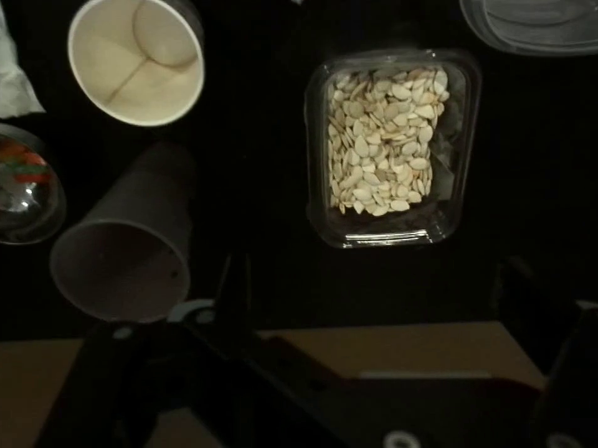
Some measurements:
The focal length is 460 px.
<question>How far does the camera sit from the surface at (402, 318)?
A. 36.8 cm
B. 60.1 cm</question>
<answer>B</answer>
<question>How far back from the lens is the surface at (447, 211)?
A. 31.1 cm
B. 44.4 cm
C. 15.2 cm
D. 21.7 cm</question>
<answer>B</answer>
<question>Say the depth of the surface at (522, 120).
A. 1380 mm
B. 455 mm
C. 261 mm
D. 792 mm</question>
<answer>B</answer>
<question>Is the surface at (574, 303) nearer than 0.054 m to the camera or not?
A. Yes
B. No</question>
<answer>B</answer>
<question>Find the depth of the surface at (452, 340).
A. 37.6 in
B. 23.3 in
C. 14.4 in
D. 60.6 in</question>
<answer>B</answer>
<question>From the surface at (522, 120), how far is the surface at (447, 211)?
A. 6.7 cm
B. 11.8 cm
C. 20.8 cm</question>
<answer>B</answer>
